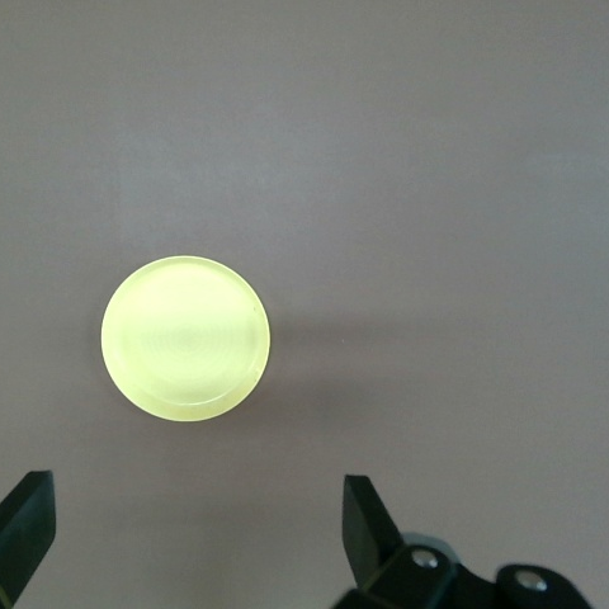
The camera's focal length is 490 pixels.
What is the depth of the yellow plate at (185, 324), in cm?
54.6
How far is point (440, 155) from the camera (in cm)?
53.5
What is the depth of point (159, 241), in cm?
54.6
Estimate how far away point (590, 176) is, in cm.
53.9
